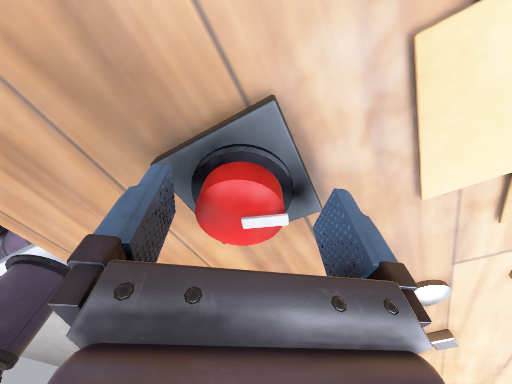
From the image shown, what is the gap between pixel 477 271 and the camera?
23.5 cm

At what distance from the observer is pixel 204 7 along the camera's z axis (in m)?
0.101

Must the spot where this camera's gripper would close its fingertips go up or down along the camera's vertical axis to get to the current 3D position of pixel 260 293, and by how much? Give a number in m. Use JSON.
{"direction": "down", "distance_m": 0.024}

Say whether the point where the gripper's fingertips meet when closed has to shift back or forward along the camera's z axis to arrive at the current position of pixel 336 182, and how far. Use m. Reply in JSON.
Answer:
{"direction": "forward", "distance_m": 0.031}

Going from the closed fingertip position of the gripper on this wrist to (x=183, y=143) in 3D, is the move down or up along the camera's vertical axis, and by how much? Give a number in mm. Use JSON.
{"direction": "up", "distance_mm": 38}

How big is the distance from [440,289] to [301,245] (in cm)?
18.3

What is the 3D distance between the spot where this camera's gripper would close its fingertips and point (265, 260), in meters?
0.117

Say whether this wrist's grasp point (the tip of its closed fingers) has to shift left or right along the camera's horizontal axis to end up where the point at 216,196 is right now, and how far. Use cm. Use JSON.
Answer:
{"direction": "left", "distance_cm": 1.9}

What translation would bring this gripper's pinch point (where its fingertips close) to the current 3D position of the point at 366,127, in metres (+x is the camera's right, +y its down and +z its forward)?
(0.075, -0.048, 0.005)

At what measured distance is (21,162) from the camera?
0.504 ft

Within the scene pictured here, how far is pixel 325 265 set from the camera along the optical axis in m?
0.123

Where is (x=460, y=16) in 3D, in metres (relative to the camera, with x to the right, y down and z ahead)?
(0.097, -0.083, 0.098)

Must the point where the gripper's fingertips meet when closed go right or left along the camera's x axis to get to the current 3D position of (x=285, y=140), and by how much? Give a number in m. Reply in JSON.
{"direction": "right", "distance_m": 0.021}

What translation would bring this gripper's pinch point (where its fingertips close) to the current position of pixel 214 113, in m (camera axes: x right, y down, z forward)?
(-0.024, -0.055, 0.000)

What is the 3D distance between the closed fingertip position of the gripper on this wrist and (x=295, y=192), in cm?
3.9

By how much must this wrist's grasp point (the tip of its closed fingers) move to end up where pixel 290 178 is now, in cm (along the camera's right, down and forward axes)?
(2.6, -1.5, 0.9)

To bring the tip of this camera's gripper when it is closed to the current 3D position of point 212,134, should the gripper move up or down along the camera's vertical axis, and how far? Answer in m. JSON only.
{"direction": "up", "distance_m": 0.040}

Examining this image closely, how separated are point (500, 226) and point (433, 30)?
19.9cm

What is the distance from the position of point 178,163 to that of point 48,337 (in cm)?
399.0

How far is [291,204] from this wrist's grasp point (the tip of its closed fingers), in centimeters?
4.1
